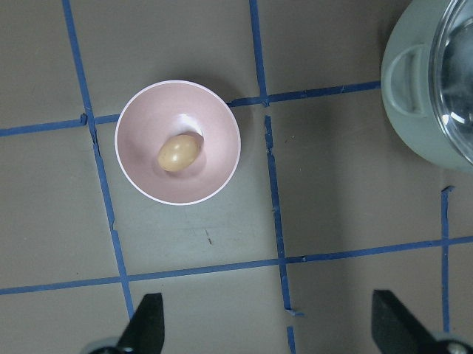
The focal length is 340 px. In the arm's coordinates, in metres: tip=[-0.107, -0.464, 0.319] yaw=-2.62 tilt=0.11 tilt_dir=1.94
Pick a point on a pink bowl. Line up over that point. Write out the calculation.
Pink bowl: pixel (170, 108)
Where the gripper would land: (251, 170)
Offset right in the picture ≈ -0.107 m
Offset up in the picture ≈ 0.085 m
Picture right, in the arm's axes = (cos(yaw), sin(yaw)) = (cos(-2.62), sin(-2.62)) = (-0.867, -0.498)
Picture up, in the arm's axes = (-sin(yaw), cos(yaw)) = (0.498, -0.867)
Move = offset right × picture right + offset up × picture up = -0.107 × (-0.867, -0.498) + 0.085 × (0.498, -0.867) = (0.135, -0.020) m
Target = tip + move = (-0.107, -0.464) + (0.135, -0.020) = (0.028, -0.484) m
Distance to move = √(0.135² + (-0.020)²) = 0.136 m
Lined up before moving (within 0.02 m)? 0.136 ≥ 0.02, so no
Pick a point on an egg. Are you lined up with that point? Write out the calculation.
Egg: pixel (179, 151)
Where the gripper would land: (251, 170)
Offset right in the picture ≈ -0.091 m
Offset up in the picture ≈ 0.032 m
Picture right, in the arm's axes = (cos(yaw), sin(yaw)) = (cos(-2.62), sin(-2.62)) = (-0.867, -0.498)
Picture up, in the arm's axes = (-sin(yaw), cos(yaw)) = (0.498, -0.867)
Move = offset right × picture right + offset up × picture up = -0.091 × (-0.867, -0.498) + 0.032 × (0.498, -0.867) = (0.095, 0.018) m
Target = tip + move = (-0.107, -0.464) + (0.095, 0.018) = (-0.012, -0.446) m
Distance to move = √(0.095² + 0.018²) = 0.097 m
Lined up (within 0.02 m)? 0.097 ≥ 0.02, so no
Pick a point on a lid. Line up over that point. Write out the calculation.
Lid: pixel (451, 66)
Where the gripper would land: (251, 170)
Offset right in the picture ≈ 0.237 m
Offset up in the picture ≈ 0.133 m
Picture right, in the arm's axes = (cos(yaw), sin(yaw)) = (cos(-2.62), sin(-2.62)) = (-0.867, -0.498)
Picture up, in the arm's axes = (-sin(yaw), cos(yaw)) = (0.498, -0.867)
Move = offset right × picture right + offset up × picture up = 0.237 × (-0.867, -0.498) + 0.133 × (0.498, -0.867) = (-0.139, -0.233) m
Target = tip + move = (-0.107, -0.464) + (-0.139, -0.233) = (-0.246, -0.697) m
Distance to move = √((-0.139)² + (-0.233)²) = 0.271 m
Lined up before moving (within 0.02 m)? 0.271 ≥ 0.02, so no
